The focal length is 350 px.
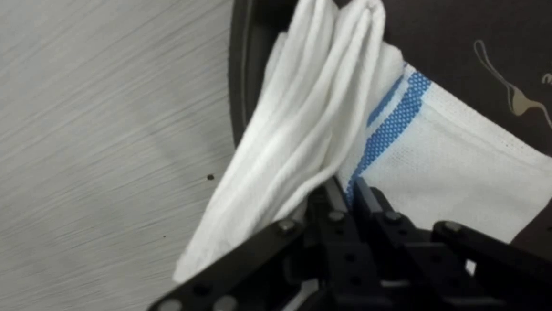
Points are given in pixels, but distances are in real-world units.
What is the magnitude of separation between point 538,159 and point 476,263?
8.6 centimetres

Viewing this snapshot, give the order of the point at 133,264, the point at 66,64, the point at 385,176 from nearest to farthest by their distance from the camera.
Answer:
the point at 385,176 → the point at 66,64 → the point at 133,264

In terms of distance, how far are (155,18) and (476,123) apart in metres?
0.163

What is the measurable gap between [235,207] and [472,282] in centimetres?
9.9

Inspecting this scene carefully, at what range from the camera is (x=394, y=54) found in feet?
0.503

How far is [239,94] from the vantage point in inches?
5.29

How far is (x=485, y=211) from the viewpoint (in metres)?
0.175

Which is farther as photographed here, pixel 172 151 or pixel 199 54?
pixel 172 151

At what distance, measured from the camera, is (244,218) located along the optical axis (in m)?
0.161

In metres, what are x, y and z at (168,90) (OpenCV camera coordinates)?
(-0.059, -0.036, 0.193)

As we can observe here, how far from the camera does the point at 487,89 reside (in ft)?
0.509

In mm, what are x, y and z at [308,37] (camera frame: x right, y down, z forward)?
(13, -49, 145)

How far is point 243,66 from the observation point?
0.125 meters

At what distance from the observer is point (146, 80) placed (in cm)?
19.4

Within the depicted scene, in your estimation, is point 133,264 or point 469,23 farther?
point 133,264

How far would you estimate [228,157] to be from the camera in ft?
0.670

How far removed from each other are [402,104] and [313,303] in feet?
0.348

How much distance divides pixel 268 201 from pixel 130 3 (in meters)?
0.121

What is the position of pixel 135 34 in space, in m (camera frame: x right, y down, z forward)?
(-0.073, -0.063, 0.184)

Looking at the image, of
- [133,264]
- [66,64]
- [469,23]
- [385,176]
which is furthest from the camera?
[133,264]

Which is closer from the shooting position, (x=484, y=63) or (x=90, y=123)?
(x=484, y=63)

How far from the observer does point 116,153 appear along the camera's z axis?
0.218 metres

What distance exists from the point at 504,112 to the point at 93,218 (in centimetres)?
25.6
